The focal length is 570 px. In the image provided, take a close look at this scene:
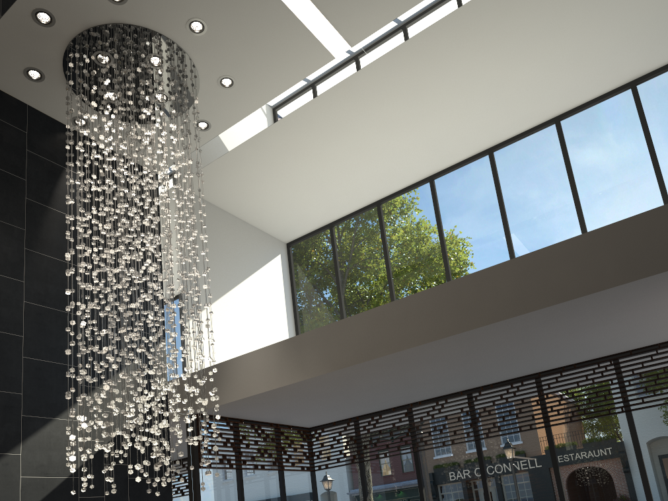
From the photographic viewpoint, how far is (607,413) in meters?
6.10

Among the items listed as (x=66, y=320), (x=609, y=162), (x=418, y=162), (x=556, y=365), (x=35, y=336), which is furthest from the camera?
(x=418, y=162)

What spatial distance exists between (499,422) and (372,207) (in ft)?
12.5

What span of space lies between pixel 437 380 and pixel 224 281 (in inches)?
131

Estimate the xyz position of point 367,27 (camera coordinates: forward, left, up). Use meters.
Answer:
(6.20, -0.32, 2.10)

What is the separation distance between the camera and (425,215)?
8.38 m

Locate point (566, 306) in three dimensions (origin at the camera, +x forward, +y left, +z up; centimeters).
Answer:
(463, -188, -45)

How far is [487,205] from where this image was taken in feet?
25.8

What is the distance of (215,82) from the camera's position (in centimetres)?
657

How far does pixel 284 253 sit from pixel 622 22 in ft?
17.6

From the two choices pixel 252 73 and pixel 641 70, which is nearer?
pixel 252 73

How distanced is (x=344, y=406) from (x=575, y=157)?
4158 millimetres

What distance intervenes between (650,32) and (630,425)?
13.6 feet

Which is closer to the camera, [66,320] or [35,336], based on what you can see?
[35,336]

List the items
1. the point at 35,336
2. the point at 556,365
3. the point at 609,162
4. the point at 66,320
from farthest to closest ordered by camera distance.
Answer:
the point at 609,162 → the point at 556,365 → the point at 66,320 → the point at 35,336

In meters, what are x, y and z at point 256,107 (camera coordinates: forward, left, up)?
(6.95, 0.87, 1.55)

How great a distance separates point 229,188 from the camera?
26.9 ft

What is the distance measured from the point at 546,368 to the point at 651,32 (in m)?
3.67

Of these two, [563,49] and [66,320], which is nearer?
[66,320]

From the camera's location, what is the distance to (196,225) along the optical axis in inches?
316

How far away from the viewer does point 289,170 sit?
8040 millimetres

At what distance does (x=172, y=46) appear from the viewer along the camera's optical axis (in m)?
6.10

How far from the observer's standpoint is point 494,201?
25.7ft
